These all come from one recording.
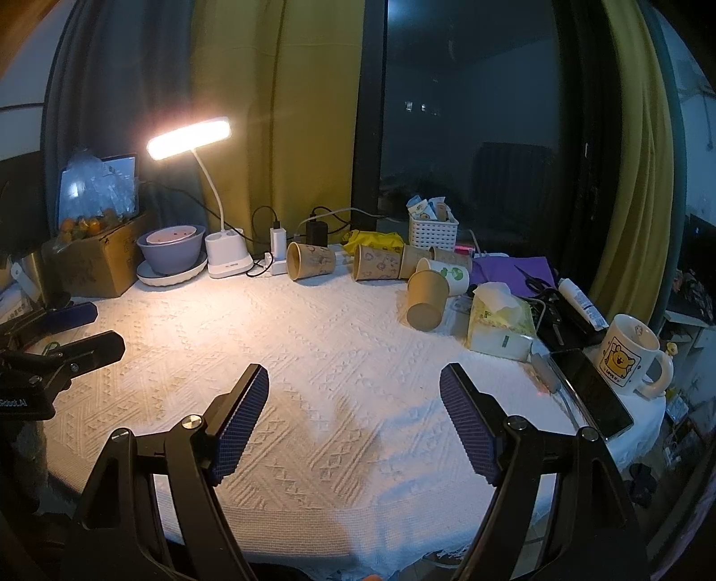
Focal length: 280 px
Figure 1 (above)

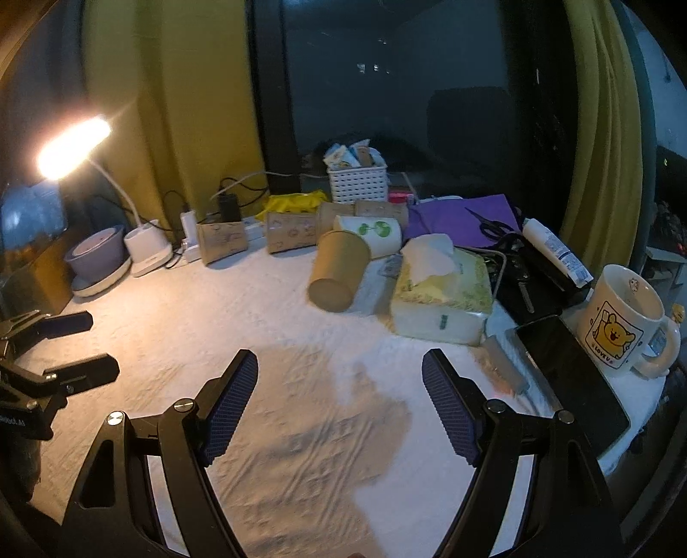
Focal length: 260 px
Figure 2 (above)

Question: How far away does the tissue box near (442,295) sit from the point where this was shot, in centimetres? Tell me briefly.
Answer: It's 21.8 centimeters away.

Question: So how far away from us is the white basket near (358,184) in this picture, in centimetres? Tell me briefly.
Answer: Roughly 43.0 centimeters from the viewpoint.

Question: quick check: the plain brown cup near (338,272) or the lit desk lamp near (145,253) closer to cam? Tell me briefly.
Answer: The plain brown cup is nearer.

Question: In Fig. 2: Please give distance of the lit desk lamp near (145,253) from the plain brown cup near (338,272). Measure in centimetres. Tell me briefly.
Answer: That's roughly 44.3 centimeters.

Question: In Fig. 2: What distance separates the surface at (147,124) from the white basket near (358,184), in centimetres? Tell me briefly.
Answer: About 43.5 centimeters, straight-line.

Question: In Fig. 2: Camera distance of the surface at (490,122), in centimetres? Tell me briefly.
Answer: Close to 62.1 centimeters.

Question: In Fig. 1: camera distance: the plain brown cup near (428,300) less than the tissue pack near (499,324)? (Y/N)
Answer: N

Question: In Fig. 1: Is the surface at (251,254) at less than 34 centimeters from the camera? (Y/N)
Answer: N

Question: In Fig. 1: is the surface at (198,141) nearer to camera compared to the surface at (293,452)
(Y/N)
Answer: N

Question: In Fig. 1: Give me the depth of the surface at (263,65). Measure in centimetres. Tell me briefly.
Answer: 40.2 centimeters, roughly.

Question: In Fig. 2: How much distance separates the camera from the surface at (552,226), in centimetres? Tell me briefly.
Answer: I'd say 70.3 centimeters.

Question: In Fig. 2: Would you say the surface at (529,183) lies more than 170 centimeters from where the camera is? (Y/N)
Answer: N

